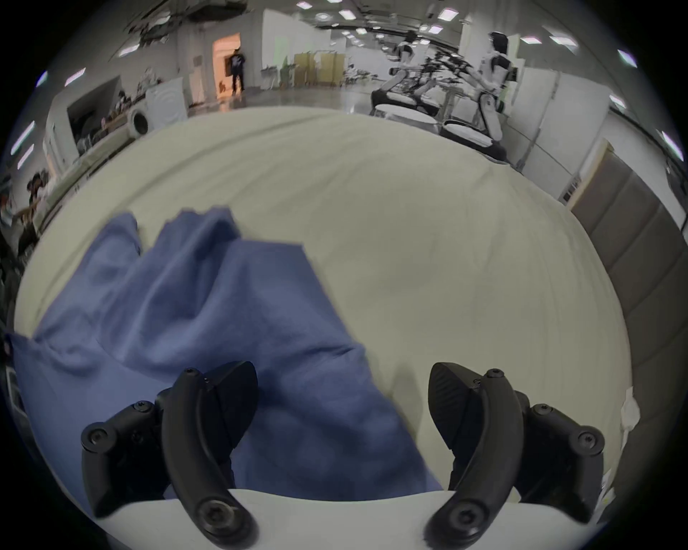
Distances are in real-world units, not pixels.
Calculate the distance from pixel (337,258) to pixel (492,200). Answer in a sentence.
The distance from pixel (337,258) to pixel (492,200) is 0.300 m.
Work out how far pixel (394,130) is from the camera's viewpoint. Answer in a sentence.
The depth at pixel (394,130) is 0.419 m.
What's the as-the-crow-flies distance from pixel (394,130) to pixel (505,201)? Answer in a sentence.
Measured in 3D, the distance from pixel (394,130) to pixel (505,201) is 0.317 m.
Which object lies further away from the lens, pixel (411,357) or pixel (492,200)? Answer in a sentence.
Between pixel (492,200) and pixel (411,357), the one that lies farther from the camera is pixel (492,200).
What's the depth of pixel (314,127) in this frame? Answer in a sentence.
From the viewpoint of this photo, pixel (314,127) is 0.362 m away.
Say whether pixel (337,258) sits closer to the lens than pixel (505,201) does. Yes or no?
yes
